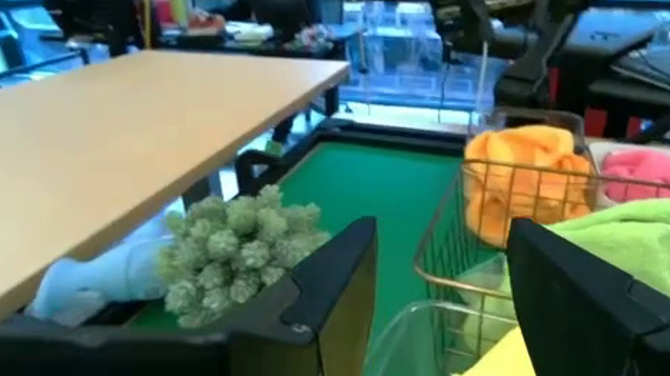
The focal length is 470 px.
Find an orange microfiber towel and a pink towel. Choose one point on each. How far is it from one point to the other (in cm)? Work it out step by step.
Orange microfiber towel: pixel (508, 190), depth ~ 56.1 cm
Pink towel: pixel (646, 165), depth ~ 56.9 cm
Offset across the image ~ 17.6 cm
Depth offset = 56.9 - 56.1 = 0.8 cm
Distance = sqrt(offset across the image**2 + depth offset**2) = sqrt(17.6**2 + 0.8**2) = 17.6 cm
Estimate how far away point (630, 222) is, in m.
0.342
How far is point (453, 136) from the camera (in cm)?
87.3
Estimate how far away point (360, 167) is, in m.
0.778
